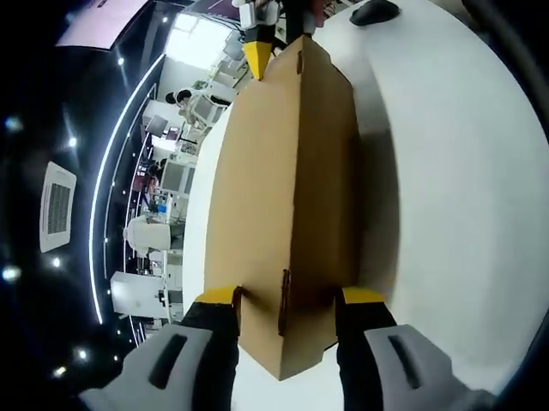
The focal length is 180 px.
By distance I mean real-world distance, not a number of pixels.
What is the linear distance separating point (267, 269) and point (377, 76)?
0.23 meters

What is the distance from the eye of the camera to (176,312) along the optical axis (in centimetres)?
367.6

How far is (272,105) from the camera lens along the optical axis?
0.13m

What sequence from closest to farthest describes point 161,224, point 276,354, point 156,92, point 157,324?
1. point 276,354
2. point 161,224
3. point 157,324
4. point 156,92

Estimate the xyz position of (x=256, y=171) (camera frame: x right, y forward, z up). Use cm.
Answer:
(-2.1, 12.9, 2.7)

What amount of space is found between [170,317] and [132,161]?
5.52 metres

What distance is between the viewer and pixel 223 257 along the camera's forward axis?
0.501 ft

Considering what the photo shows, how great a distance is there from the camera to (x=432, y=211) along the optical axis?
0.342ft

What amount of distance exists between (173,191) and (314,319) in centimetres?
263.6

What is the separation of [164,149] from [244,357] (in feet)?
22.55

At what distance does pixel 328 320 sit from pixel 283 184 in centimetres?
9.6

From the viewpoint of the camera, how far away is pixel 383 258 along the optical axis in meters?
0.13

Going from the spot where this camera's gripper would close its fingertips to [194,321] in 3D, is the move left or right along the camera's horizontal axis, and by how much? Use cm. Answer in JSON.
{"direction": "left", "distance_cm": 4.0}

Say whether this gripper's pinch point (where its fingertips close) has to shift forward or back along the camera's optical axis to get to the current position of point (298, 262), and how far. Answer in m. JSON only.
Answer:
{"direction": "back", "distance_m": 0.032}

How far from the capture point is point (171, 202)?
254.0cm

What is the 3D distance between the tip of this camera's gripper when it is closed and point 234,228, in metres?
0.06

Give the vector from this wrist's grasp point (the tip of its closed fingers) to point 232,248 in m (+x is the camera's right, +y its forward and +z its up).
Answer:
(-0.041, 0.017, 0.018)

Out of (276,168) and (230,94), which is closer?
(276,168)

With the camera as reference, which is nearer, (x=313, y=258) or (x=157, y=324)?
(x=313, y=258)

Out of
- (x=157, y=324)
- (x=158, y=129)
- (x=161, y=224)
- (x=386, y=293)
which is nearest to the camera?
(x=386, y=293)

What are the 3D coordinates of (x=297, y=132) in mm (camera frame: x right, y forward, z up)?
(7, 101, 45)

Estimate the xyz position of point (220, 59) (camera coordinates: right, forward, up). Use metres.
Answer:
(-1.639, 3.172, 3.758)

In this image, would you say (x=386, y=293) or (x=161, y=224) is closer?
(x=386, y=293)

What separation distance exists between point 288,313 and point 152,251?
118.92 inches

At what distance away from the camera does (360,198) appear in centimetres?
15.0

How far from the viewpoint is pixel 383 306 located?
2.91 inches

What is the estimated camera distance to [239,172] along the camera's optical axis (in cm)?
15.1
